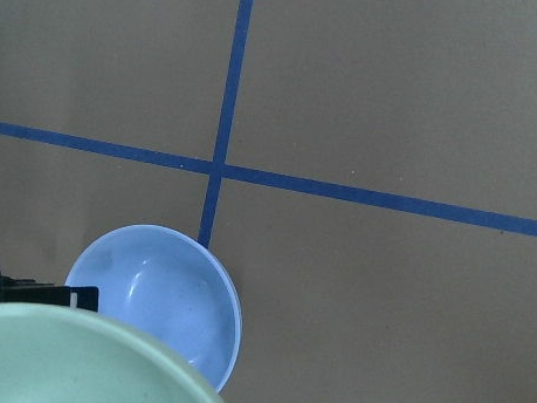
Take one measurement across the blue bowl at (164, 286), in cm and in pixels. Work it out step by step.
True size ≈ 12.1 cm
Edges: (94, 241), (238, 337)
Size in pixels = √((238 - 94)² + (337 - 241)²) = 173 px
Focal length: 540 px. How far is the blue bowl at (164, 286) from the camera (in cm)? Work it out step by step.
Depth = focal length · true size / size in pixels = 540 · 12.1 / 173 = 37.8 cm
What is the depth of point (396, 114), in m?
0.37
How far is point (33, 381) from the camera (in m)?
0.19
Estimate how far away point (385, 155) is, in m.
0.37
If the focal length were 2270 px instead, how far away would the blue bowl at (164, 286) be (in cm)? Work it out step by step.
Depth = focal length · true size / size in pixels = 2270 · 12.1 / 173 = 158.8 cm
